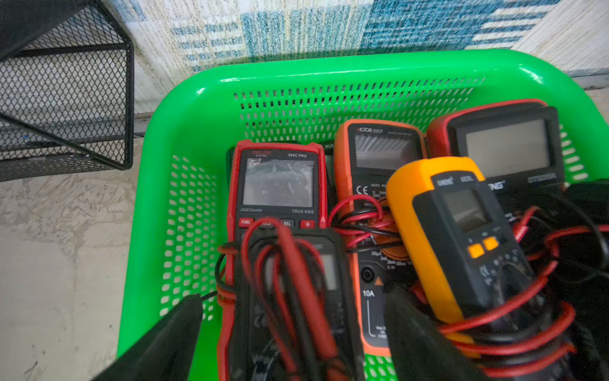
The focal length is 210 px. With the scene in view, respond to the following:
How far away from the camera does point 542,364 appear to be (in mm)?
88

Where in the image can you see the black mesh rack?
(66, 98)

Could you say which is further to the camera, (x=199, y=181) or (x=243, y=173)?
(x=199, y=181)

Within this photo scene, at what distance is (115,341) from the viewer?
0.672ft

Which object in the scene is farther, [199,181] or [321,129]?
[321,129]

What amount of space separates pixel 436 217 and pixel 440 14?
21.4cm

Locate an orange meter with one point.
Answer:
(378, 155)

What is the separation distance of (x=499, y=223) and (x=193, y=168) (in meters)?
0.225

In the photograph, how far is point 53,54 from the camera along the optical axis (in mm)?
186

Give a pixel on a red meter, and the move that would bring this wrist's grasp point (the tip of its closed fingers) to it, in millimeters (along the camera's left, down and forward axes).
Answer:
(278,178), offset (13, -55, 70)

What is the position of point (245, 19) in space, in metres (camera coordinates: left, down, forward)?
(0.044, -0.139, 0.191)

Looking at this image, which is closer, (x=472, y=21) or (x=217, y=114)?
(x=217, y=114)

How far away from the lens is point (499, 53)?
0.185 m

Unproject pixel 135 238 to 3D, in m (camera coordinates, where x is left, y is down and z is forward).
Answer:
(0.103, 0.033, 0.139)

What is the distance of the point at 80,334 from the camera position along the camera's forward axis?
0.675 ft

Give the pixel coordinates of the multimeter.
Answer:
[330,273]

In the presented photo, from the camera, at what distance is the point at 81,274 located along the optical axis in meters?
0.221

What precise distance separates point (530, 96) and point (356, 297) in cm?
23.1

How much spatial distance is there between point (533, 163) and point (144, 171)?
27.5 cm

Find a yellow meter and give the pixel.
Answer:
(454, 237)

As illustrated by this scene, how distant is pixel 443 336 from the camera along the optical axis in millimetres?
69

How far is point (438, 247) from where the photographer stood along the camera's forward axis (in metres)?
0.108
